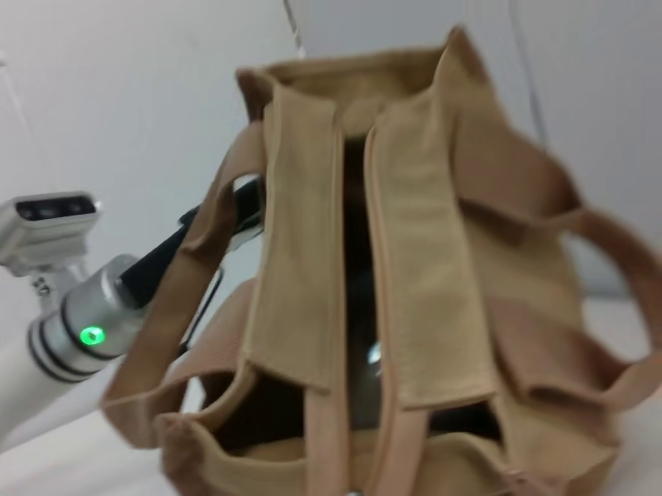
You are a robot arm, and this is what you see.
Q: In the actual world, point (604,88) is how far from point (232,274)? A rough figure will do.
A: 57 cm
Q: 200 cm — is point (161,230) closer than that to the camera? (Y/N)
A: Y
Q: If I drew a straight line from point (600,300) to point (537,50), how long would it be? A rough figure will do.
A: 27 cm
